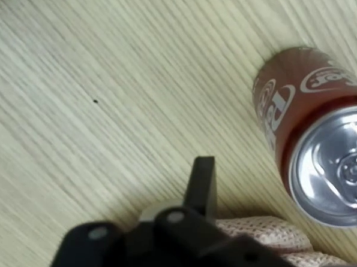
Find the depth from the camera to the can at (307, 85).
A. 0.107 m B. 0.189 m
B.
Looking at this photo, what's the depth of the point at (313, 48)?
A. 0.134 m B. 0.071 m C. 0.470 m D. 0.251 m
D.
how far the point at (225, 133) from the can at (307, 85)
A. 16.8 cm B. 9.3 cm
B.
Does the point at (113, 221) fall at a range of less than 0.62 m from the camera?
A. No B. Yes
B.
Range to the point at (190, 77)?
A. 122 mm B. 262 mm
B.
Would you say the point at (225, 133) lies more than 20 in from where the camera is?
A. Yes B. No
B.
